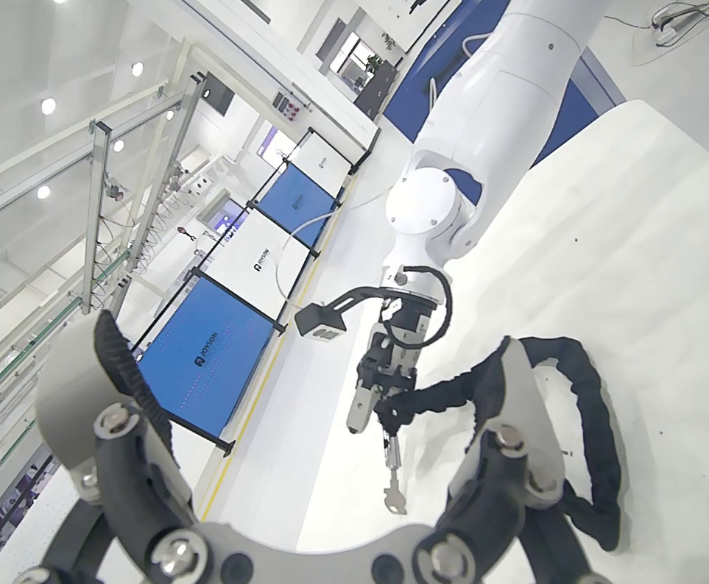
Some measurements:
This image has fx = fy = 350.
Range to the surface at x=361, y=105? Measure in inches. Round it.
251 inches
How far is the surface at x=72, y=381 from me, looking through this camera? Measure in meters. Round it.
0.08 meters
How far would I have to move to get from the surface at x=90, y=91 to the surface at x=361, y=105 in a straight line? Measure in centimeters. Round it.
413 centimeters
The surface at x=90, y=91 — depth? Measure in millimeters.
4366 millimeters
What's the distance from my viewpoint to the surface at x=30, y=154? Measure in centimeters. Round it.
381 centimeters
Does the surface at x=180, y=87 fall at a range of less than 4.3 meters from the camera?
no
